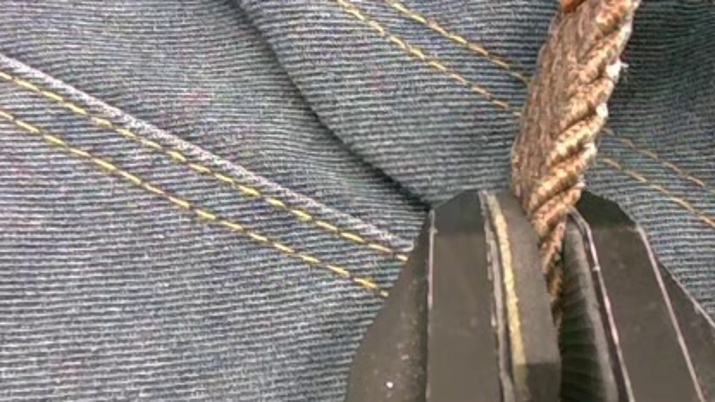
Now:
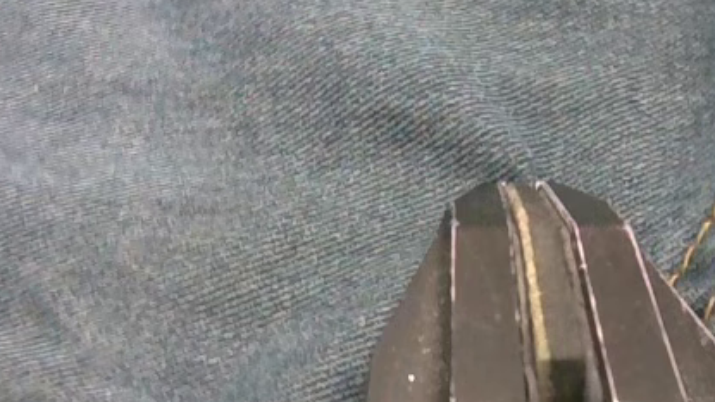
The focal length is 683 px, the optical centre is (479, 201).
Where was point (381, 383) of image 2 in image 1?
on the gripper
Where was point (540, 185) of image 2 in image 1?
moved
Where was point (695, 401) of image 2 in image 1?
on the gripper
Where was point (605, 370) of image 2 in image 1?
on the gripper
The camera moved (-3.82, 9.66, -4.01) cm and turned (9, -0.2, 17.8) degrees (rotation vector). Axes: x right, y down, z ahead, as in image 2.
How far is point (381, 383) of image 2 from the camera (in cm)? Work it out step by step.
Match in image 1: it moves with the camera, so can't triangulate
Depth ≈ 5.9 cm
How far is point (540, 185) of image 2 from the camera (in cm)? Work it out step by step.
Match in image 1: it moved, so can't triangulate
Depth ≈ 7.8 cm
